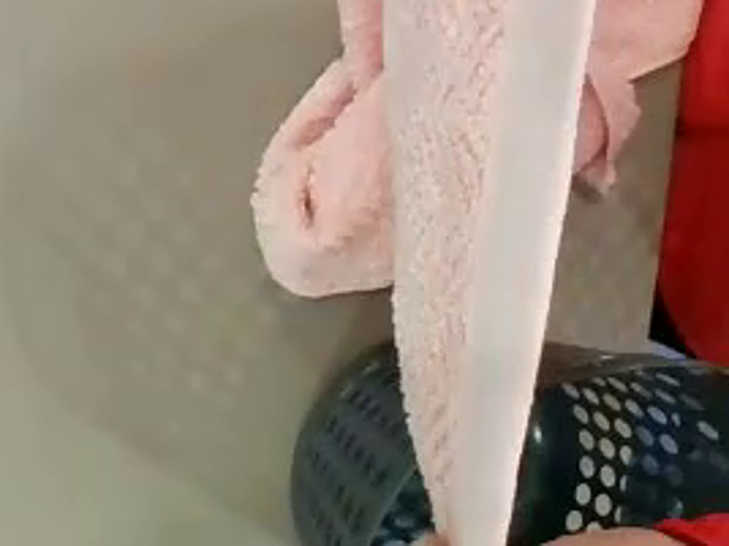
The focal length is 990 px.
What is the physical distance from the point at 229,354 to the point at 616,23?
34.6 centimetres

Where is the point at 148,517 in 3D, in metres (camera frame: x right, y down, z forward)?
(-0.136, 0.151, 0.590)

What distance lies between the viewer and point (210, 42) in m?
0.563

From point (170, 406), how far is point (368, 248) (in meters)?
0.156

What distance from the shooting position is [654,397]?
0.544m

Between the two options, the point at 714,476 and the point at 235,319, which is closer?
the point at 714,476

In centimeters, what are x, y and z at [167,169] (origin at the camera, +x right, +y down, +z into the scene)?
(-11.5, -6.1, 56.5)

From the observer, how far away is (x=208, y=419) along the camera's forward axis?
596 mm

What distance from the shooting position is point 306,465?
583 millimetres

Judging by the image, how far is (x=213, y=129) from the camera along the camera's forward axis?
57.1 cm

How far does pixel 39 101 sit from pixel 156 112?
6.8 cm

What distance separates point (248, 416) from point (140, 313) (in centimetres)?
9.5

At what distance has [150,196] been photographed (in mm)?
564

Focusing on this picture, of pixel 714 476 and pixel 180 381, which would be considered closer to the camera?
pixel 714 476

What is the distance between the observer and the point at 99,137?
0.549m

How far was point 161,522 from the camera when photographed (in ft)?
1.951

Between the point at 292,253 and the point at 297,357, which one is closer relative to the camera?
the point at 292,253

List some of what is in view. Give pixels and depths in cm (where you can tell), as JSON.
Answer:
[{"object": "towel", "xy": [488, 99]}, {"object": "basket", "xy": [602, 465], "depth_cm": 62.1}]
